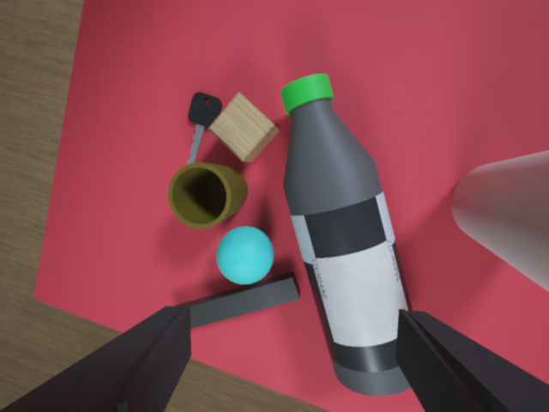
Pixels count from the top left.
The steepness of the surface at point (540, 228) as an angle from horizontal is 84 degrees.
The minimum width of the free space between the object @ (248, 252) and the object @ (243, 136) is 0.045 m.
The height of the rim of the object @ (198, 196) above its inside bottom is 0.050 m.
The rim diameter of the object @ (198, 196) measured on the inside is 0.033 m.
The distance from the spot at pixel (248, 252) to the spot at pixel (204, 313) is 0.073 m.
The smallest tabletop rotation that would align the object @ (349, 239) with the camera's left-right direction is 74 degrees.
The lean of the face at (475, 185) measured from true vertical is 6 degrees.
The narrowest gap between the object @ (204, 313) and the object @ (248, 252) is 0.008 m.
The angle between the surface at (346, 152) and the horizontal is 37 degrees.
